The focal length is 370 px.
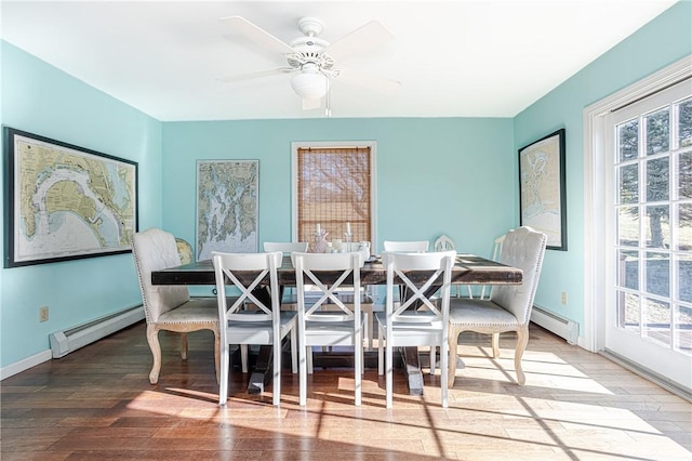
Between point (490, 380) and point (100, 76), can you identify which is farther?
point (100, 76)

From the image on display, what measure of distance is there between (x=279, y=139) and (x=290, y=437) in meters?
3.70

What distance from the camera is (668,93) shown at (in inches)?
95.5

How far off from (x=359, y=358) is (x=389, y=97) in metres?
2.85

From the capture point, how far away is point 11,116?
109 inches

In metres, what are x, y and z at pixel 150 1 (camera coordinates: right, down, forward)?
(-1.17, -1.38, 2.25)

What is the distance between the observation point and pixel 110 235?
385 centimetres

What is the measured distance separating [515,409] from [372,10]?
2560 mm

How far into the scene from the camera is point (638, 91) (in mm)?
2598

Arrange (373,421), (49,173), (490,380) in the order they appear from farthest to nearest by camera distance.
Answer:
(49,173) > (490,380) > (373,421)

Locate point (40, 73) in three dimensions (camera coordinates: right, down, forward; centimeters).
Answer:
(-247, -127, 302)

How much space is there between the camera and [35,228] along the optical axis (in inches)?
115

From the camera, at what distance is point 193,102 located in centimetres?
409

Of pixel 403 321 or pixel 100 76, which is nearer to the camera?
pixel 403 321

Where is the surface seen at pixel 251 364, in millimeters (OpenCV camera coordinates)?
(-732, 1033, 2891)

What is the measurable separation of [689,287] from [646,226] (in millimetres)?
510

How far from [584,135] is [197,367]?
3717 mm

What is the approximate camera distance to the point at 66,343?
3102 mm

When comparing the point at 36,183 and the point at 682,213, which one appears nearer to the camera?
the point at 682,213

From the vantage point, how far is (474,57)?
3.03 meters

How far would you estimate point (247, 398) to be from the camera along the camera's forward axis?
92.0 inches

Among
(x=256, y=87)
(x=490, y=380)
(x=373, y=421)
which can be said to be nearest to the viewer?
(x=373, y=421)

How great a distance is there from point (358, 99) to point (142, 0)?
2.24 m
